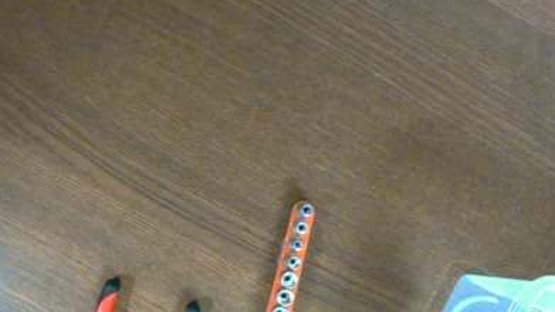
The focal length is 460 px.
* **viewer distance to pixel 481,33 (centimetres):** 38.5
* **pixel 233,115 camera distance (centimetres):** 35.3
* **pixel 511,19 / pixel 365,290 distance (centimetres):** 24.9
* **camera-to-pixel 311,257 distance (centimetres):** 34.5
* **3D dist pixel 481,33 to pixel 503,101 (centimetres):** 5.8
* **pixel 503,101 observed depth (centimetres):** 37.9
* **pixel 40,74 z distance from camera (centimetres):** 34.0
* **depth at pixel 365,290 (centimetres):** 34.7
